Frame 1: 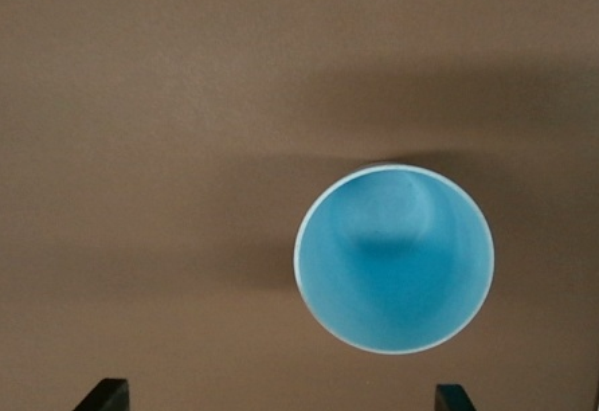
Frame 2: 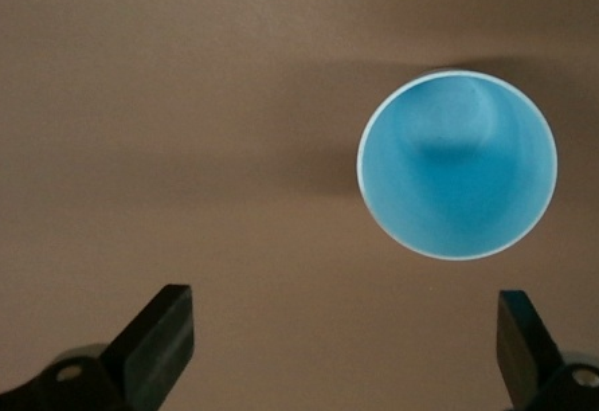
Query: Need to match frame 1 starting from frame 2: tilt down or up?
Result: up
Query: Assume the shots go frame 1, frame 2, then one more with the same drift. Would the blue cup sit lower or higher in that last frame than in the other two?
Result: higher
